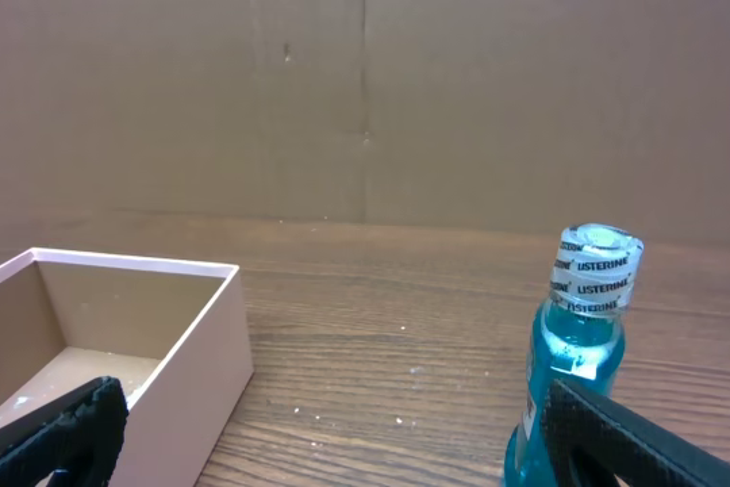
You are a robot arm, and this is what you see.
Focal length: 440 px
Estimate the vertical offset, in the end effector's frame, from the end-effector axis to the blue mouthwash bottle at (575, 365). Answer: Down: 5 cm
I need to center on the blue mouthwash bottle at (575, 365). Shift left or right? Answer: Right
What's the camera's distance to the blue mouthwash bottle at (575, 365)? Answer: 18 cm
